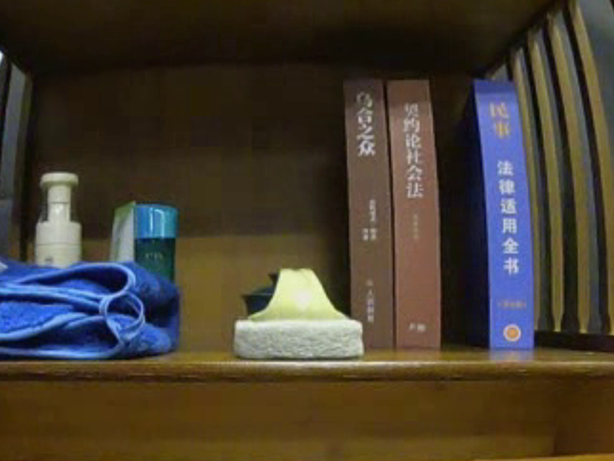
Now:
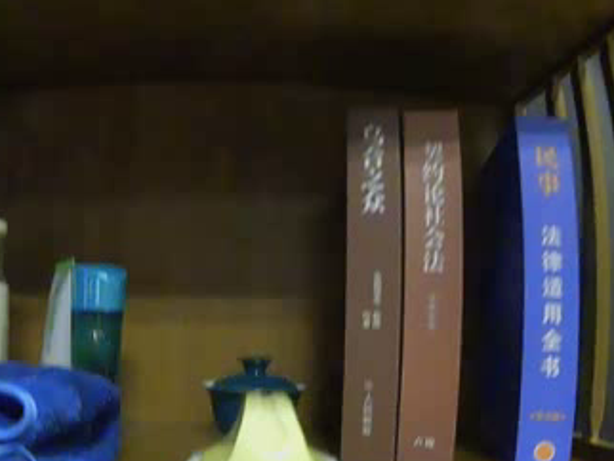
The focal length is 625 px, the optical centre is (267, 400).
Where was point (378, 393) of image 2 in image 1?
[377, 289]
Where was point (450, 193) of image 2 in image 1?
[426, 140]
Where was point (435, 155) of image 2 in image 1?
[413, 112]
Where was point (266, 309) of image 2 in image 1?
[284, 242]
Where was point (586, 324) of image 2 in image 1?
[538, 237]
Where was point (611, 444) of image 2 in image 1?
[565, 329]
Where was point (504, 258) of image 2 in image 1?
[470, 191]
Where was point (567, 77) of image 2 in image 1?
[520, 48]
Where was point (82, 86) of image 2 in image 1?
[123, 70]
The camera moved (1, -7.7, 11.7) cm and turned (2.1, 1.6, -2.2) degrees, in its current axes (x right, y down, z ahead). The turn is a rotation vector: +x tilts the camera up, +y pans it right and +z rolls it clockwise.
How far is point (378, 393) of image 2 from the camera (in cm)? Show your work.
Match in image 1: (377, 289)
Lens distortion: too large to triangulate
Estimated depth: about 38.8 cm
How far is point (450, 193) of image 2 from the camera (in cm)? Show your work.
Match in image 1: (426, 140)
Lens distortion: too large to triangulate
Estimated depth: about 37.3 cm
